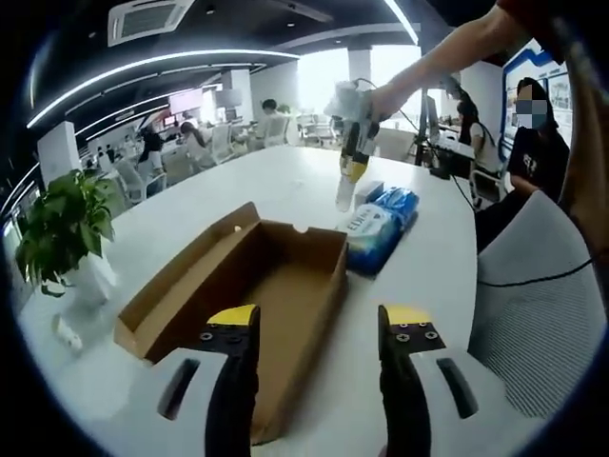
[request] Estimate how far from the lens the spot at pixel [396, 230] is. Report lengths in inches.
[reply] Its depth is about 15.1 in.
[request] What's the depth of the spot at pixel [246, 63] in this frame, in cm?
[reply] I'd estimate 439.9 cm.
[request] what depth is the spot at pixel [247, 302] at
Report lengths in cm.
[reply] Looks like 28.9 cm.
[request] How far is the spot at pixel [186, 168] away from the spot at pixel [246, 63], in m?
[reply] Looks like 4.571 m.
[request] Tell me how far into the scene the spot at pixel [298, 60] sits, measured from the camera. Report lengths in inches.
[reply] Close to 169.8 in.
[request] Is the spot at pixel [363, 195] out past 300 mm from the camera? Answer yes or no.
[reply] Yes
